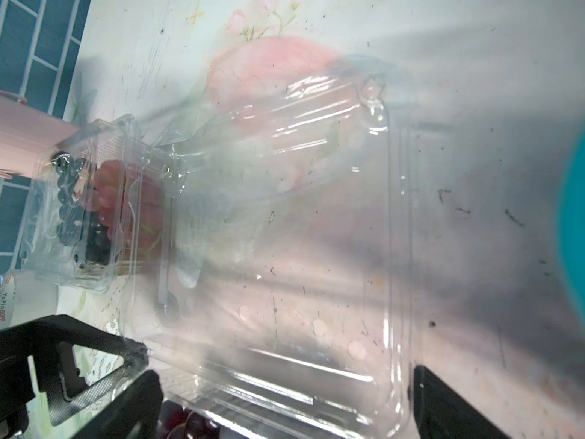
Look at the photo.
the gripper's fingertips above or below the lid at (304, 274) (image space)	below
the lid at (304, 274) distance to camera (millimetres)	172
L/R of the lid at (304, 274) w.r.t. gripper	right
